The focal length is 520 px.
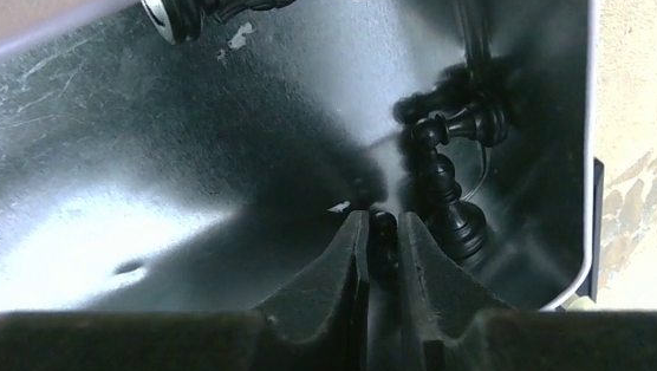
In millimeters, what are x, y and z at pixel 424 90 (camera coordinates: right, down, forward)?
(26, -26, 135)

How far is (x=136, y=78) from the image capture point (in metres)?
0.11

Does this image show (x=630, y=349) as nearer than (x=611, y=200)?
Yes

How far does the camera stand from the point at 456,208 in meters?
0.14

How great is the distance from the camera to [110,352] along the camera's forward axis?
3.5 centimetres

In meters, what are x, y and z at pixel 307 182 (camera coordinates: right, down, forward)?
(-0.005, -0.001, 0.140)

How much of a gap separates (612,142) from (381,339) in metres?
0.12

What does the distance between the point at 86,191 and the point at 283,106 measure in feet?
0.15

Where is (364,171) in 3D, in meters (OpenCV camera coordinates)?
(0.010, -0.004, 0.144)

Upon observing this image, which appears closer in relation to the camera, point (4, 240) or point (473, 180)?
point (4, 240)

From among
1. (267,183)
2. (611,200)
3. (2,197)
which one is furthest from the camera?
(611,200)

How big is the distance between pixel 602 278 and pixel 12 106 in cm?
25.5

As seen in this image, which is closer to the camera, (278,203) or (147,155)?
(147,155)

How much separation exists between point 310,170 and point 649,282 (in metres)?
0.24

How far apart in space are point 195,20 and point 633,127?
0.17 meters

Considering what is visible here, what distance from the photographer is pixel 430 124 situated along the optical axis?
132mm

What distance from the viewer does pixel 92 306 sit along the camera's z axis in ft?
0.45

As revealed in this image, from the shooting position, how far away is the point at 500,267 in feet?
0.47

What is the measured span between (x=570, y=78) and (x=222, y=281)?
10.5cm

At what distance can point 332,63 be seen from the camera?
0.398ft

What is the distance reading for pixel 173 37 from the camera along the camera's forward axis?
0.10 metres

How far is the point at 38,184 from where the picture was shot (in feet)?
0.38

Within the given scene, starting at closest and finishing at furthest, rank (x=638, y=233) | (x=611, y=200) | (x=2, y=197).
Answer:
1. (x=2, y=197)
2. (x=611, y=200)
3. (x=638, y=233)
